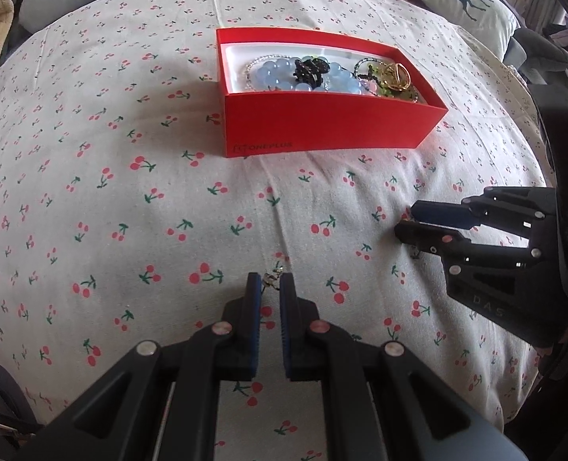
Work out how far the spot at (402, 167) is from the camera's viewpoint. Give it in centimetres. 18.2 centimetres.
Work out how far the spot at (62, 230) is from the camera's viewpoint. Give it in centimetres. 11.4 centimetres.
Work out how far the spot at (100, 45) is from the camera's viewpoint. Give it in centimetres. 17.9 centimetres.
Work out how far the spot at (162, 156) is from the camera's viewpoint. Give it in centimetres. 14.4 centimetres.
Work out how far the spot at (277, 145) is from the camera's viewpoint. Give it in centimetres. 15.9 centimetres.
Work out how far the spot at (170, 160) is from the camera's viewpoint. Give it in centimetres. 14.5 centimetres.
